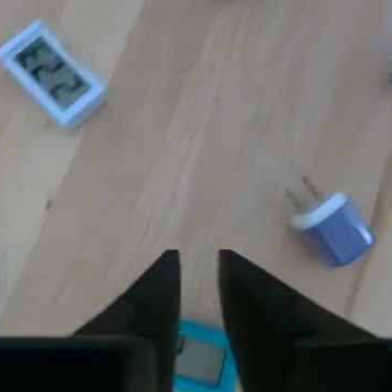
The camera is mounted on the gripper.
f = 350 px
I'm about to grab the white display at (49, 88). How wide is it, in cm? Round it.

3 centimeters.

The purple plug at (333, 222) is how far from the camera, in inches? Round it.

7 inches.

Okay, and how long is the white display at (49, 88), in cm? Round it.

6 centimeters.

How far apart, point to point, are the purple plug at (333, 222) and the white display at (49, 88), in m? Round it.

0.18 meters.

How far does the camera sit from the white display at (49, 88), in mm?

208 millimeters.

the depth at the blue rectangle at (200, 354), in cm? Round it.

19 centimeters.

